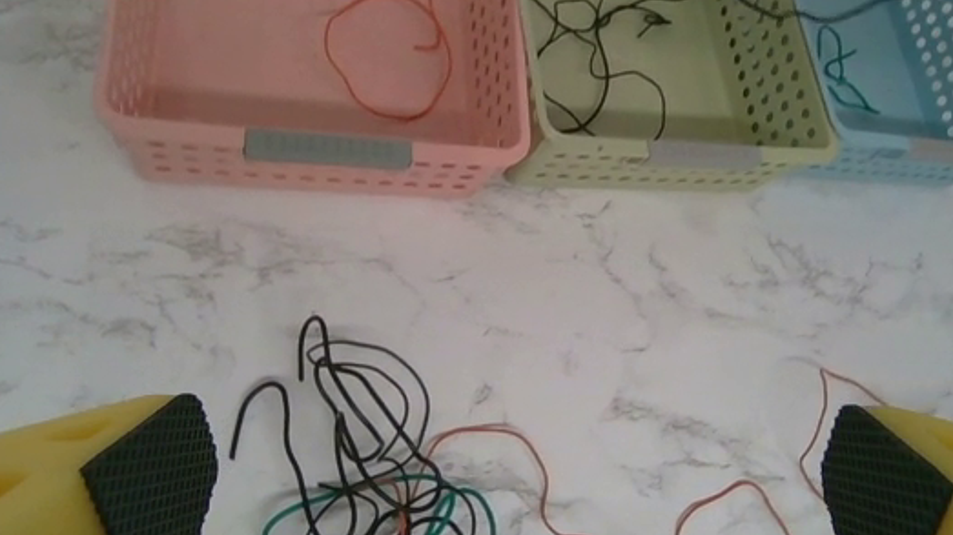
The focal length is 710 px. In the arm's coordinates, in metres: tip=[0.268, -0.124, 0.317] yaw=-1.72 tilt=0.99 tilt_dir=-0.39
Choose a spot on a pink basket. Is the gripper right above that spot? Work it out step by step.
Pink basket: at (221, 88)
Going straight down, the gripper lands at: (320, 514)
Offset right in the image ≈ -0.087 m
Offset up in the image ≈ 0.232 m
Image right, in the arm's axes = (cos(yaw), sin(yaw)) = (cos(-1.72), sin(-1.72)) = (-0.149, -0.989)
Image up, in the arm's axes = (-sin(yaw), cos(yaw)) = (0.989, -0.149)
Move = offset right × image right + offset up × image up = -0.087 × (-0.149, -0.989) + 0.232 × (0.989, -0.149) = (0.242, 0.051) m
Goal = tip + move = (0.268, -0.124) + (0.242, 0.051) = (0.510, -0.073) m
Distance to move = √(0.242² + 0.051²) = 0.247 m
Lined up (within 0.02 m)? 0.247 ≥ 0.02, so no
